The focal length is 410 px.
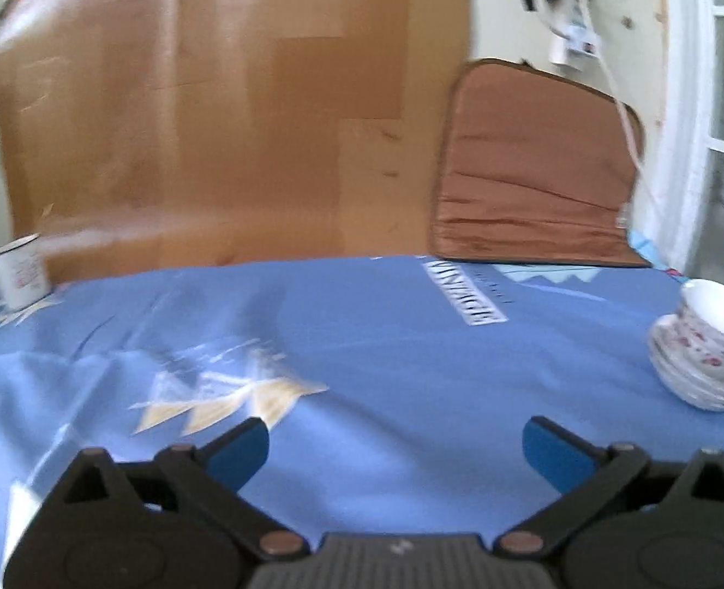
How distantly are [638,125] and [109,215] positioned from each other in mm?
891

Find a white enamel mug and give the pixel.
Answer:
(15, 273)

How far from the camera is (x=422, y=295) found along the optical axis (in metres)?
0.421

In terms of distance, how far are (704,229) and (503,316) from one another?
0.542 metres

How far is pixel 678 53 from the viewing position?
0.472m

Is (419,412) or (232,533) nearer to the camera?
(232,533)

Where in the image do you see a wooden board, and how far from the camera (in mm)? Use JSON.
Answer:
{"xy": [216, 131], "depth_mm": 514}

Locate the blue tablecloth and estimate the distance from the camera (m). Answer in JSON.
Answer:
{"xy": [380, 355], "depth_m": 0.313}

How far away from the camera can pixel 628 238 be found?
2.082 ft

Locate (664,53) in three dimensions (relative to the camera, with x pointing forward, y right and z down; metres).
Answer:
(0.503, 0.547, -0.475)

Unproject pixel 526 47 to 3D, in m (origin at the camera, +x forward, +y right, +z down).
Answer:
(0.502, 0.239, -0.385)

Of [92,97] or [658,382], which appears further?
[92,97]

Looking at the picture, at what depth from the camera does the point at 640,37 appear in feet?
1.618

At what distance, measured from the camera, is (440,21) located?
0.472m

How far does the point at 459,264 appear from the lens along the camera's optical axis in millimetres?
526

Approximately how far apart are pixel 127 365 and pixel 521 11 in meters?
0.679

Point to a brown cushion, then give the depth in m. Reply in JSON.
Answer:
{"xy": [533, 191], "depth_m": 0.579}

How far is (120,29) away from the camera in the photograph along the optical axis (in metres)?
0.416

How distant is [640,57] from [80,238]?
3.272 ft

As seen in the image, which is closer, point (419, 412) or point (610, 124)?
point (419, 412)

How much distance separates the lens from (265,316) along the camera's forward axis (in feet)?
1.232

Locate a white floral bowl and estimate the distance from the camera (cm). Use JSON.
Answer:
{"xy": [711, 331], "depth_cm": 20.7}
